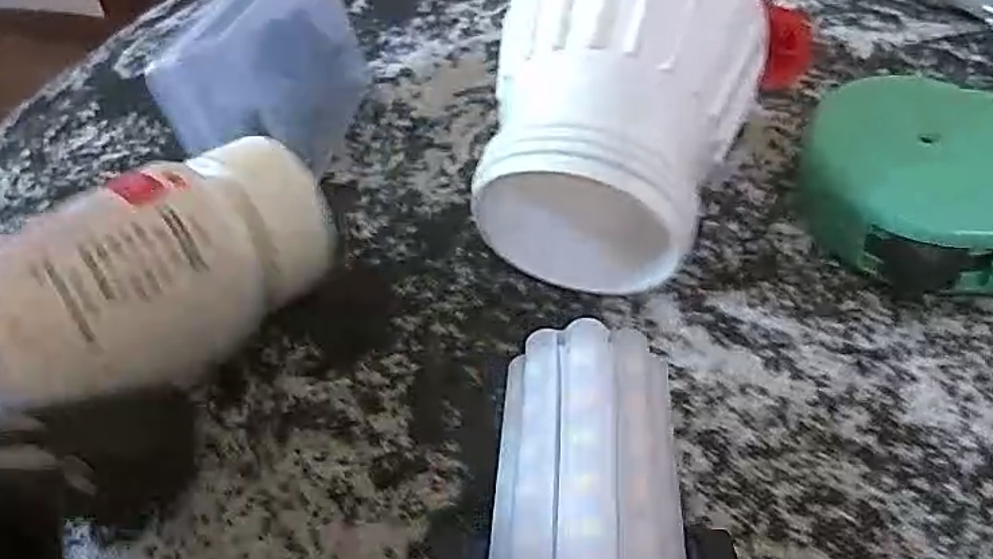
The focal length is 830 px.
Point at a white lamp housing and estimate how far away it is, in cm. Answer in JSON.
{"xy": [617, 99], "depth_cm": 14.8}
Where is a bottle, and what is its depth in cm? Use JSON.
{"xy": [131, 274], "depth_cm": 12.5}
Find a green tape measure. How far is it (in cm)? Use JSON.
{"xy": [934, 200], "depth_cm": 16.0}
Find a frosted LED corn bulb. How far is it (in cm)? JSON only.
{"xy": [582, 543], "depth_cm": 10.3}
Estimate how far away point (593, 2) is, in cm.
15.3
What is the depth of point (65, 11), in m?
1.389
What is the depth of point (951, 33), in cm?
22.9
